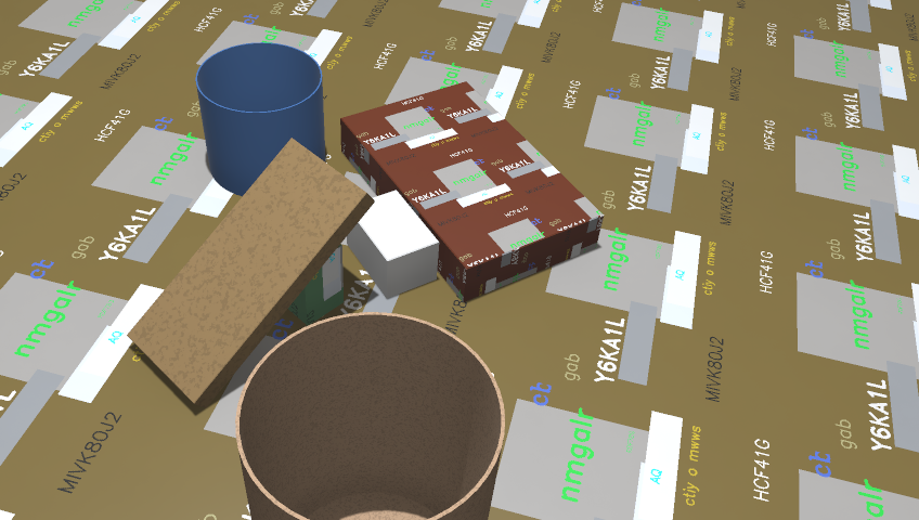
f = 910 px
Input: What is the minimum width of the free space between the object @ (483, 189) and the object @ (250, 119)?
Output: 0.6 in
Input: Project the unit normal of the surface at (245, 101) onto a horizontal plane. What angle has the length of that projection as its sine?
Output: 90 deg
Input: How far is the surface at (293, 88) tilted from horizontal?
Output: 90 deg
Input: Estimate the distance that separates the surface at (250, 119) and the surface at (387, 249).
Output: 6.0 in
